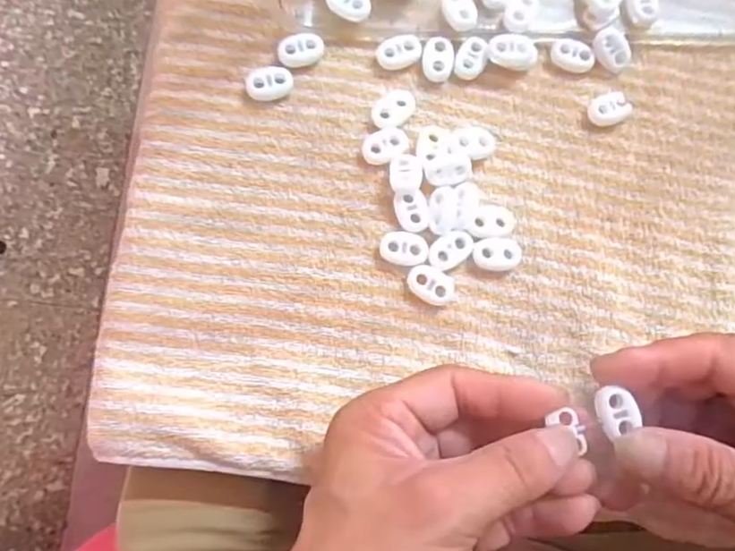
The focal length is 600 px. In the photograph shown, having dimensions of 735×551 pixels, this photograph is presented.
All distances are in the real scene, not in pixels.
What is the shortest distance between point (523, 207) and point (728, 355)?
111mm

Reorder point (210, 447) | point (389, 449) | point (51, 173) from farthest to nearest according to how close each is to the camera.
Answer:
point (51, 173), point (210, 447), point (389, 449)

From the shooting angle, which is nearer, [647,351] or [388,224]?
[647,351]

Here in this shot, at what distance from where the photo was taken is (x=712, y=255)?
0.293 m

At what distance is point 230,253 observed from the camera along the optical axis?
279 mm

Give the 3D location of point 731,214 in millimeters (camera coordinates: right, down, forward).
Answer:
(180, -30, 297)

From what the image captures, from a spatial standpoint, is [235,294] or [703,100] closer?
[235,294]

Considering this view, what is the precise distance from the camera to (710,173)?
0.982 ft

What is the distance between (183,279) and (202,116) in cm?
7.9

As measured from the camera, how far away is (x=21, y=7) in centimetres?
83.1

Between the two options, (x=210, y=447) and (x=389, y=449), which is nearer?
(x=389, y=449)

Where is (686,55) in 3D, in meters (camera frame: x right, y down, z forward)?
(0.164, -0.113, 0.309)

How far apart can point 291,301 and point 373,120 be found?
0.316 ft

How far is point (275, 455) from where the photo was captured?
26.4cm

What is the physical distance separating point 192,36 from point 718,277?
281 millimetres

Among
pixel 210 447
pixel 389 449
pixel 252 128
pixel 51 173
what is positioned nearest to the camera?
pixel 389 449

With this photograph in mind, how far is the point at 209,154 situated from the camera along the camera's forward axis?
28.6 cm

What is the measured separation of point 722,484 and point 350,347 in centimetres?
15.2

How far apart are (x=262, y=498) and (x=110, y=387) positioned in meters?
0.086

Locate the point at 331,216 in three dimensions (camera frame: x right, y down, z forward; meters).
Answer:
(-0.017, -0.028, 0.285)

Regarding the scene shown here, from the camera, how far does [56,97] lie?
2.668 feet

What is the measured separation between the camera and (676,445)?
0.702 ft

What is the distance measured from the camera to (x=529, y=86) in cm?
30.2
